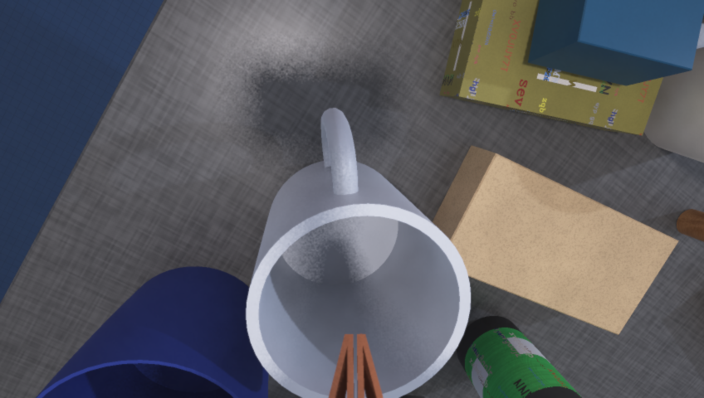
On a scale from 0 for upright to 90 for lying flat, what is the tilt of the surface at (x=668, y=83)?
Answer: 8 degrees
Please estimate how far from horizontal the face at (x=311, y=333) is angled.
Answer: 89 degrees
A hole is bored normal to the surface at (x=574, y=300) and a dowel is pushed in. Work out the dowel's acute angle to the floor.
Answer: 90 degrees
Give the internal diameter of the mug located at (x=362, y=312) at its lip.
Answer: 78 millimetres
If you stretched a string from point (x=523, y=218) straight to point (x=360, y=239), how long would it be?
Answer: 95 millimetres
